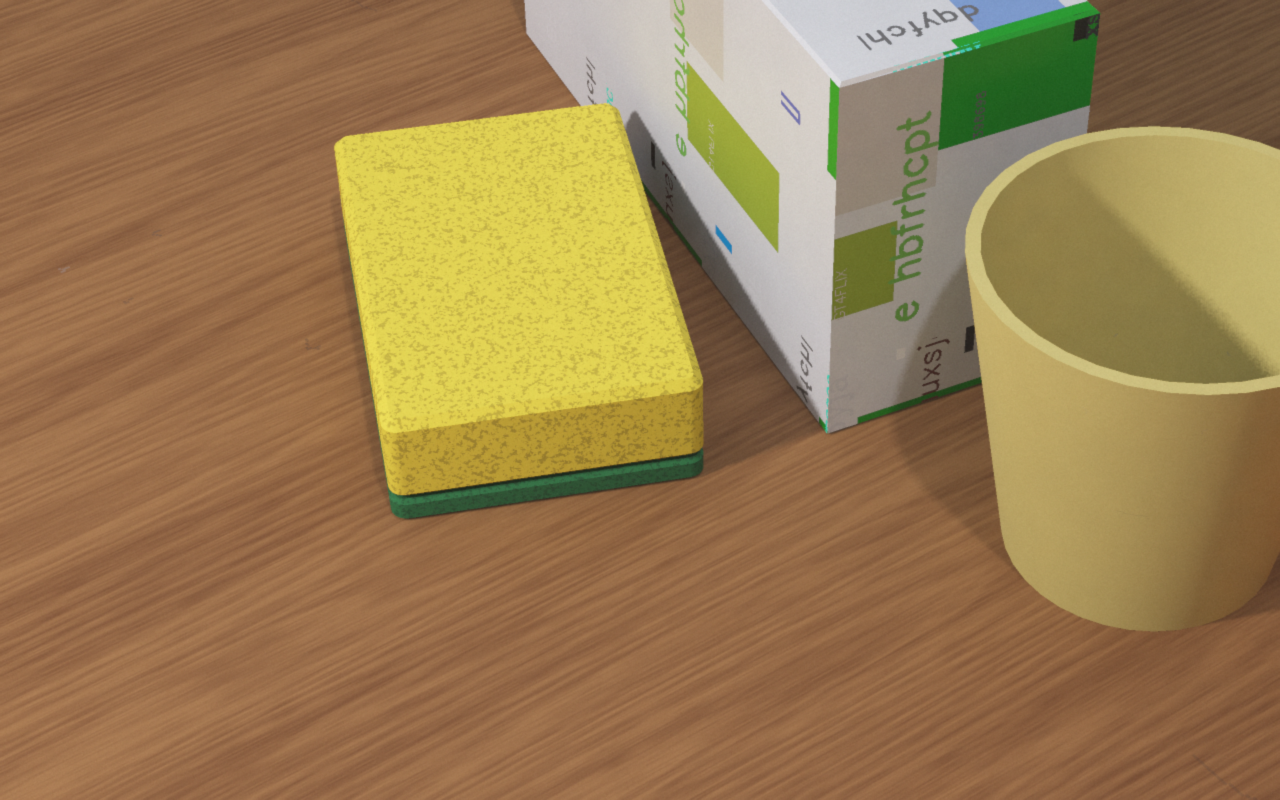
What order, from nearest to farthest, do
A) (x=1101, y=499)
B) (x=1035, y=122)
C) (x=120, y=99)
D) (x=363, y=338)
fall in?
1. (x=1101, y=499)
2. (x=1035, y=122)
3. (x=363, y=338)
4. (x=120, y=99)

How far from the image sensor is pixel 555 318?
0.565 m

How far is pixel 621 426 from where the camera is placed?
0.552m

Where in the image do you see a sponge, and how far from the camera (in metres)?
[516, 312], 0.567 metres

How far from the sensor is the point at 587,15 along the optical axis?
0.644 metres

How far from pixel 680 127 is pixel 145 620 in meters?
0.170

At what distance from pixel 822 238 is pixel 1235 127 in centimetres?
16.4

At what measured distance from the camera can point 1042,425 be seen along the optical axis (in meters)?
0.497

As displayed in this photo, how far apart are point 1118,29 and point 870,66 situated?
0.641ft

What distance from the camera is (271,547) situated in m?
0.554

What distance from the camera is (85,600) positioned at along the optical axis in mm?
544

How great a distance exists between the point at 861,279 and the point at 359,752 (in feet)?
0.474

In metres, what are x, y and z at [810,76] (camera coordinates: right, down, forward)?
(0.034, -0.065, 0.525)

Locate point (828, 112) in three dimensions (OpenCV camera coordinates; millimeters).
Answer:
(38, -58, 522)

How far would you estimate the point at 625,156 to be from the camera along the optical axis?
1.995 ft

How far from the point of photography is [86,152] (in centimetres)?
66.1

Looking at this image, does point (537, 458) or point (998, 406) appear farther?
point (537, 458)

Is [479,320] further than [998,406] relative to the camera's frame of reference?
Yes
